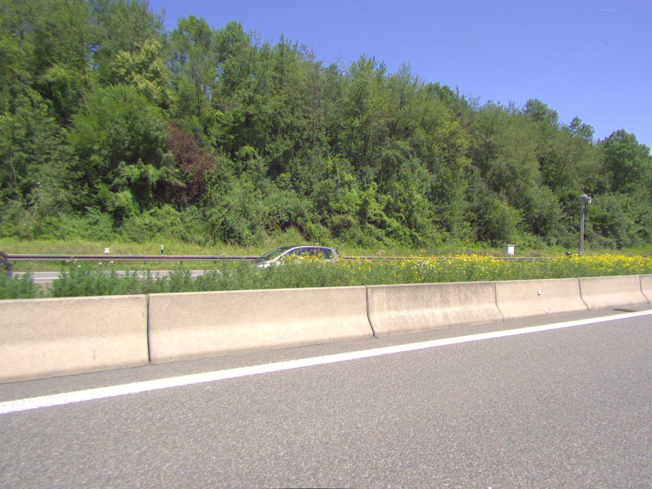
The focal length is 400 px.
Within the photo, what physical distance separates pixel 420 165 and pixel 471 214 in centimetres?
925

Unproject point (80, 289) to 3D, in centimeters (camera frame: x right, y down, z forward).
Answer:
(-349, 62, 559)

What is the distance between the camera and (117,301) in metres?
4.83

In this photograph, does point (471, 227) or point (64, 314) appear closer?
point (64, 314)

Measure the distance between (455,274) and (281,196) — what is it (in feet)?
102

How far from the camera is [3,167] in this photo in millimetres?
27748

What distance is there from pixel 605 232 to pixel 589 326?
7629 cm

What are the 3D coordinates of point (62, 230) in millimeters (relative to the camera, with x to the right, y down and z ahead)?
(-17933, -880, 26618)

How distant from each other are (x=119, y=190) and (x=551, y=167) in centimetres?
7464

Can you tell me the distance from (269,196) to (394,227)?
13.6 meters

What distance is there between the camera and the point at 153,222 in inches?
1189

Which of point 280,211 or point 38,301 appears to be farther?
point 280,211

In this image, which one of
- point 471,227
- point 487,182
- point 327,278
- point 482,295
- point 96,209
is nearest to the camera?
point 327,278

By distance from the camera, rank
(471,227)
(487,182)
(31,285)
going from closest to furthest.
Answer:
(31,285), (471,227), (487,182)

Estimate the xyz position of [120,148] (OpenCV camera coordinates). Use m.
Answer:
(-16.06, -7.21, 30.87)

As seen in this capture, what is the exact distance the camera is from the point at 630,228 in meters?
71.8

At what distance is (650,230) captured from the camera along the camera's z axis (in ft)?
252

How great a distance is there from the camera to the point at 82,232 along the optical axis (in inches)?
1088

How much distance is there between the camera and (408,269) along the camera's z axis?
8.49 metres

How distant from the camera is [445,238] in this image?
47.7m

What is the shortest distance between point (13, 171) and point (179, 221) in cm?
1153

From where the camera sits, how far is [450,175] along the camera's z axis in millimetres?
49713
